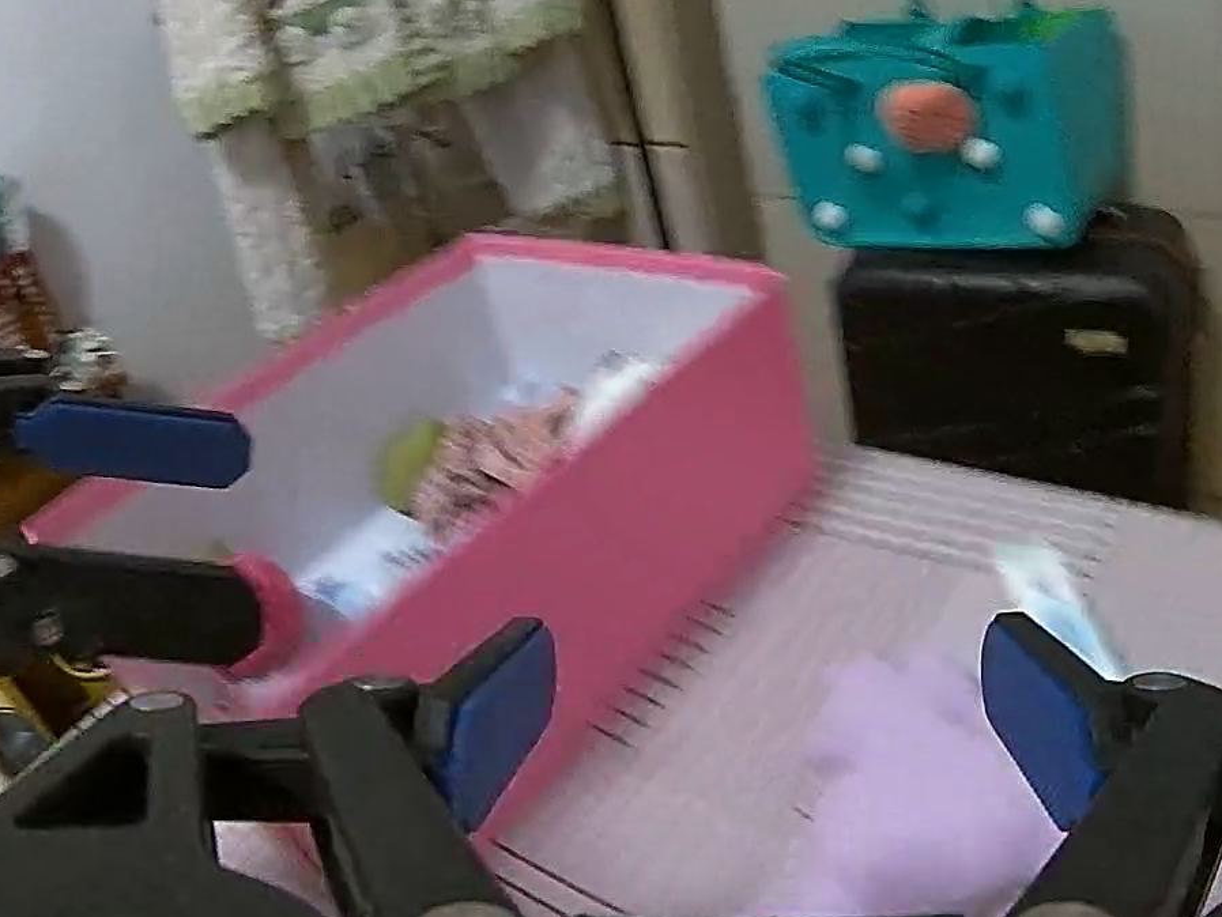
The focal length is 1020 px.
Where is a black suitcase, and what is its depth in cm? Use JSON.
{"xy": [1038, 366], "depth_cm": 92.7}
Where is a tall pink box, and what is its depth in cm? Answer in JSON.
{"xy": [645, 520], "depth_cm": 35.5}
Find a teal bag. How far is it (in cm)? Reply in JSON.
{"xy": [917, 132], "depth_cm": 87.0}
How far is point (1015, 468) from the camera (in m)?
0.99
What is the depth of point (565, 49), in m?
1.35
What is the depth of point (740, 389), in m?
0.39
